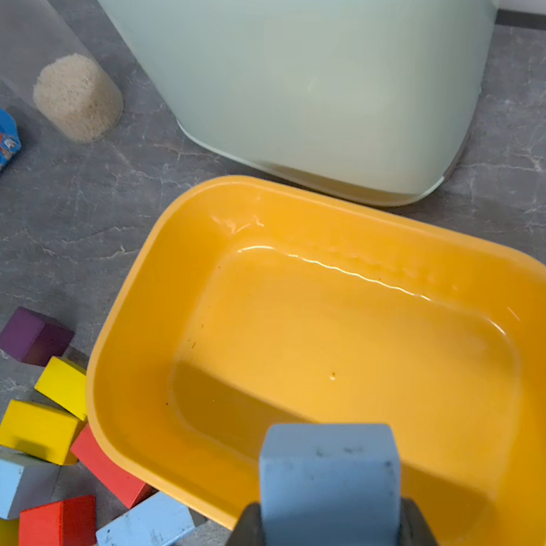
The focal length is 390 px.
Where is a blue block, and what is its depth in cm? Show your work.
Pixel: (330, 467)
Opposite edges: (265, 537), (397, 537)
Span in the image = 397 − 265 = 132 px
Real span ≈ 2.7 cm
Distance from the camera = focal length × real span / span in the image = 390 × 2.7 / 132 = 8.0 cm
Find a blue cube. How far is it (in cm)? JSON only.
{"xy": [16, 482], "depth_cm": 24.6}
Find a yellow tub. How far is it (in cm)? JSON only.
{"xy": [298, 305], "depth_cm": 27.3}
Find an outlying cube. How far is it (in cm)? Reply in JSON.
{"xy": [59, 526], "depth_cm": 23.3}
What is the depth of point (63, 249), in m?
0.33
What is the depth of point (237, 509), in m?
0.19
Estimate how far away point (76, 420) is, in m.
0.27
